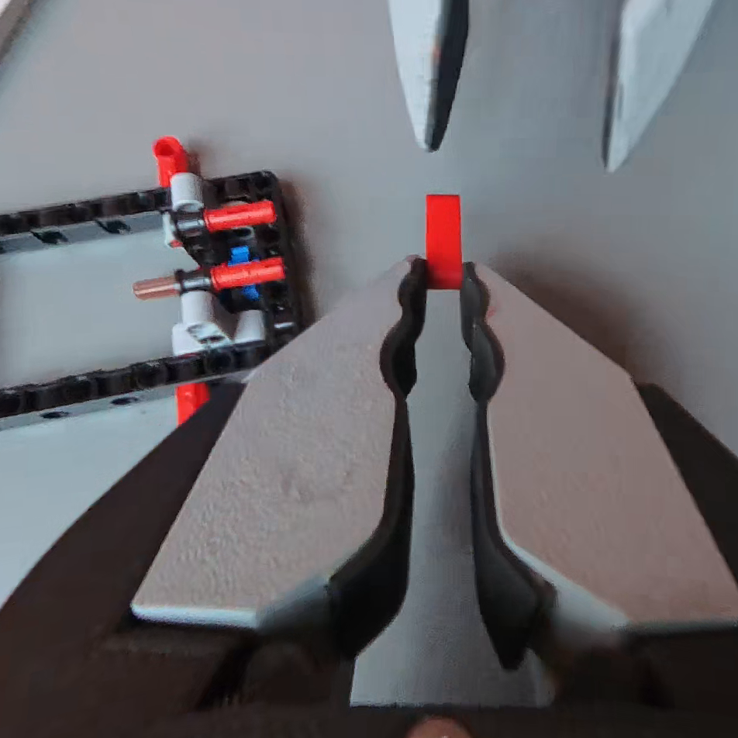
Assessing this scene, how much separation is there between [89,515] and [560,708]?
0.189 feet

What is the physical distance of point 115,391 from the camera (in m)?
0.158

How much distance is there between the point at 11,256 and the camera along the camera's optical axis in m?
0.179

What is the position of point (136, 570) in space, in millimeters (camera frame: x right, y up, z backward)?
(-25, -22, -74)

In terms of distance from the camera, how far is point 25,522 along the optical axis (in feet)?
0.526

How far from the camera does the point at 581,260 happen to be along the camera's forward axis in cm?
17.0

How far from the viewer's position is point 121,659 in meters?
0.066

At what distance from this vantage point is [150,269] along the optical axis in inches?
6.93

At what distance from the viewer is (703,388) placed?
15.9 cm

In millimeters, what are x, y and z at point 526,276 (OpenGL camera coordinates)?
(46, 27, -170)

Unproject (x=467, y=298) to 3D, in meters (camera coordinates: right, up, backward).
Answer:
(0.020, 0.014, -0.121)

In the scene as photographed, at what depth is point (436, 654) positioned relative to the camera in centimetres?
14.7

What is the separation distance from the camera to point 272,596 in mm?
69
